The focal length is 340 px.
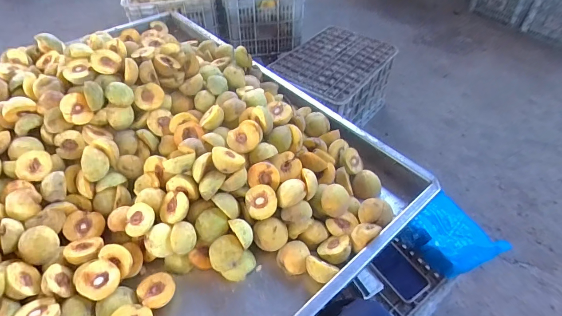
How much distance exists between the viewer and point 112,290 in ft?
1.819

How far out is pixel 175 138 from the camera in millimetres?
711

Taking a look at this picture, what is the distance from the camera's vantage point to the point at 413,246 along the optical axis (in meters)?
0.746

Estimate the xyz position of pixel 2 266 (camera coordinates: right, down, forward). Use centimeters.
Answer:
(-43.2, 16.9, 53.4)

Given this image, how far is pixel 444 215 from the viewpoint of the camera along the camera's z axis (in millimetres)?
772

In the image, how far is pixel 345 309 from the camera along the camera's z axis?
0.504 metres

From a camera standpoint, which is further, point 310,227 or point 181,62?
point 181,62

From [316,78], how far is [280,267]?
0.811 meters

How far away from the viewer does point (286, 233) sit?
61.7cm

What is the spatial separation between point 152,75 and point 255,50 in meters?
0.845

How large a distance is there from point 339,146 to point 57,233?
576mm

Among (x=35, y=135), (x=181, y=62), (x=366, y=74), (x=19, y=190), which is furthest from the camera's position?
(x=366, y=74)

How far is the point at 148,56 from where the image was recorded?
80.7cm

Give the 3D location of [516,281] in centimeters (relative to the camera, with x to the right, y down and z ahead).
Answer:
(69.4, 36.2, 101.0)

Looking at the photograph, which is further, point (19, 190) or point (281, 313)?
point (19, 190)

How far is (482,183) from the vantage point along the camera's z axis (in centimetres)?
125.9

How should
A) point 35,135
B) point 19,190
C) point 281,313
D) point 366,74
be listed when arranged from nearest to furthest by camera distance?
point 281,313 < point 19,190 < point 35,135 < point 366,74

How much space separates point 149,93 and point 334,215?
1.552 feet

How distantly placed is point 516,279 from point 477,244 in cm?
46.1

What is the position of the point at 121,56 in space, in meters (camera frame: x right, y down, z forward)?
(-0.354, -0.225, 0.763)

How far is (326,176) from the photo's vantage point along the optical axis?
2.359ft

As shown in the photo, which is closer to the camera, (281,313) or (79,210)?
(281,313)

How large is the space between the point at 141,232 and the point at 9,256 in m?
0.223
